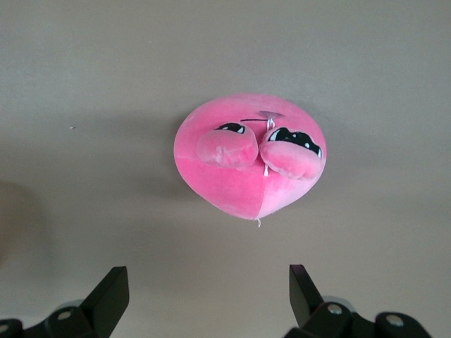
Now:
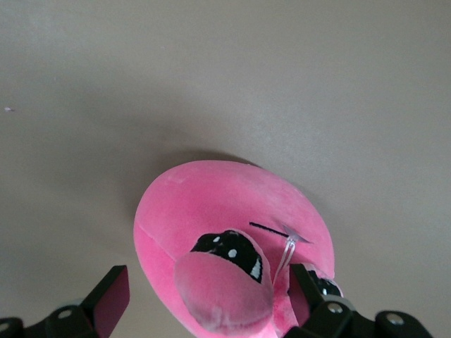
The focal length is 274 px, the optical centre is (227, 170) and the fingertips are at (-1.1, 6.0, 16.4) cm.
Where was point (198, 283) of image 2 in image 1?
[207, 143]
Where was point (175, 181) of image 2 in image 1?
[189, 120]
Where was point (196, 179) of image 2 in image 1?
[201, 111]
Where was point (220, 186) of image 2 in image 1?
[215, 108]
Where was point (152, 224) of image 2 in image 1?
[183, 150]
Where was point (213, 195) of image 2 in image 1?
[212, 114]
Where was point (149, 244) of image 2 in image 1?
[186, 163]
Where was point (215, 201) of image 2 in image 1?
[214, 116]
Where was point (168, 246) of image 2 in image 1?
[195, 154]
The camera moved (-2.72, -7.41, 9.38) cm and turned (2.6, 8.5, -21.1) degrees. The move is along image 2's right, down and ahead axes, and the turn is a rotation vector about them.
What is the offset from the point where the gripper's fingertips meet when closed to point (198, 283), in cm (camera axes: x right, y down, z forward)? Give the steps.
Same point in image 1: (207, 143)
Lens distortion: small
With the camera's turn undone = (207, 143) rotated by (-2.6, -8.5, 21.1) degrees = (176, 142)
Parallax in y = 142 - 283 = -141 px
Pixels from centre = 142 - 170 = -28 px
Depth = (focal length · move down - pixels from centre · move ahead) / parallax = (274 · (-7.41) - (-28) · 9.38) / (-141) = (-2030.34 - (-262.64)) / (-141) = -1767.7 / (-141) = 12.5 cm
Right of the camera = (x - centre x) · depth / focal length = (198 - 227) · 12.5 / 274 = -1.3 cm
Down from the camera = (y - centre y) · depth / focal length = (283 - 170) · 12.5 / 274 = 5.2 cm
Offset = (right, down, depth) - fingertips = (-1.3, 5.2, 12.5) - (-1.1, 6.0, 16.4) = (-0.2, -0.8, -3.9) cm
Would the fingertips close on that exact spot? maybe
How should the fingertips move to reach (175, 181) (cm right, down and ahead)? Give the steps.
Same point in image 1: (189, 120)
Lens distortion: small
With the camera's turn undone = (189, 120) rotated by (-2.6, -8.5, 21.1) degrees = (167, 113)
Parallax in y = 113 - 181 = -68 px
Pixels from centre = 113 - 170 = -57 px
Depth = (focal length · move down - pixels from centre · move ahead) / parallax = (274 · (-7.41) - (-57) · 9.38) / (-68) = (-2030.34 - (-534.66)) / (-68) = -1495.68 / (-68) = 22.0 cm
Right of the camera = (x - centre x) · depth / focal length = (175 - 227) · 22.0 / 274 = -4.2 cm
Down from the camera = (y - centre y) · depth / focal length = (181 - 170) · 22.0 / 274 = 0.9 cm
Offset = (right, down, depth) - fingertips = (-4.2, 0.9, 22.0) - (-1.1, 6.0, 16.4) = (-3.1, -5.1, 5.6) cm
Would the fingertips close on that exact spot? no
